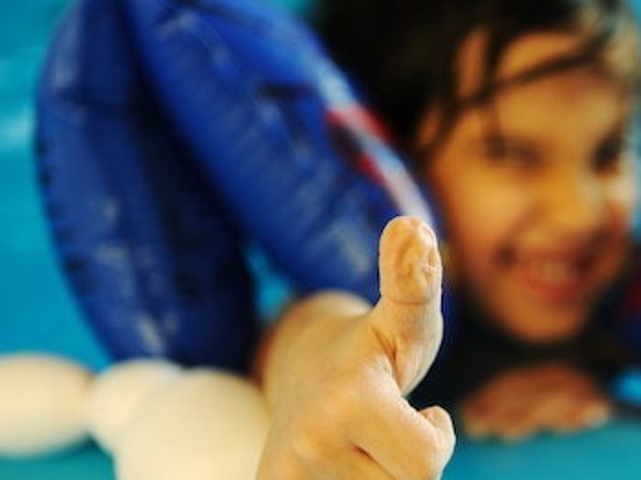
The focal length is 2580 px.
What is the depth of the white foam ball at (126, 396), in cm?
114.2
